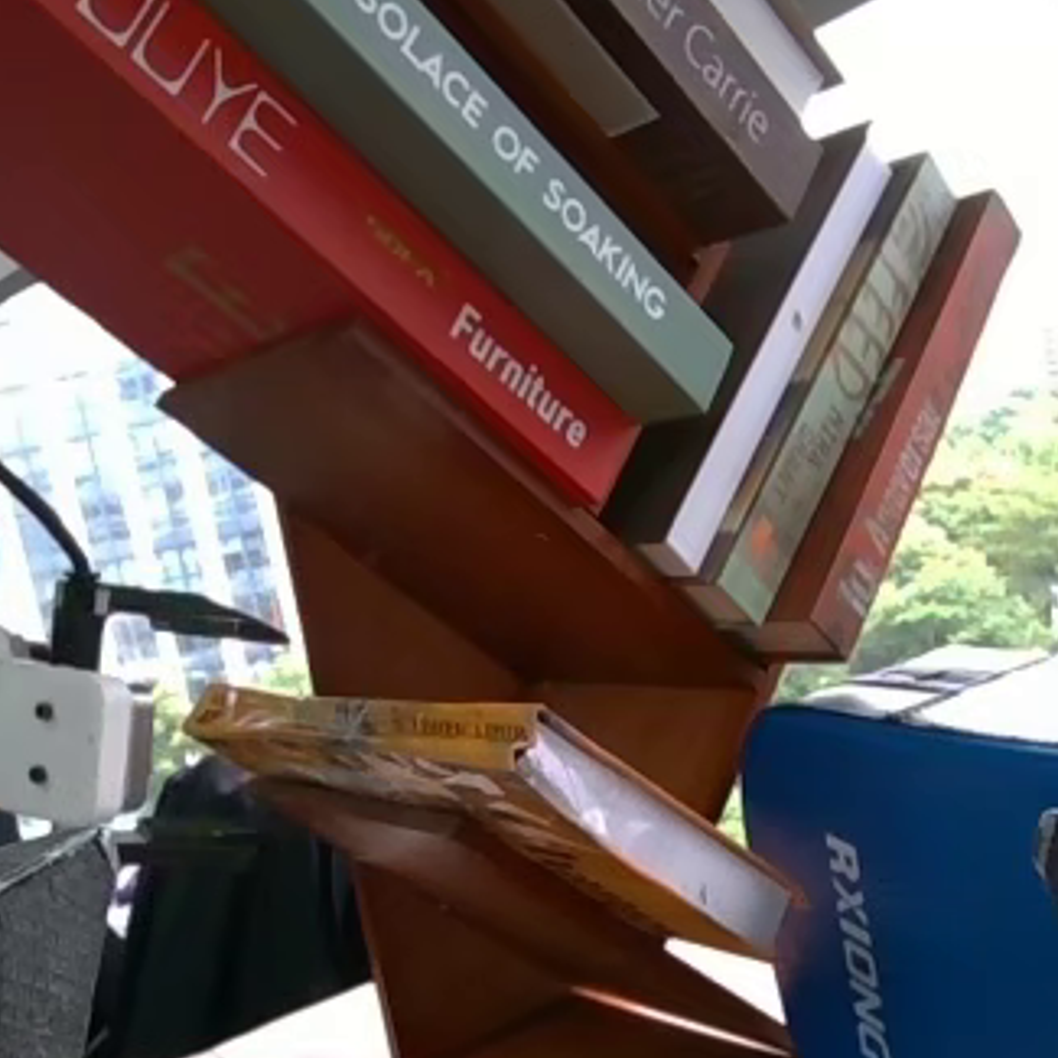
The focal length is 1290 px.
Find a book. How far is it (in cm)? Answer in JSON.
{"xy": [323, 8], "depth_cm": 32.7}
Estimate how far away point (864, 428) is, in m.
0.470
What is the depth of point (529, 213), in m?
0.366
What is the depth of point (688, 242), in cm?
44.5
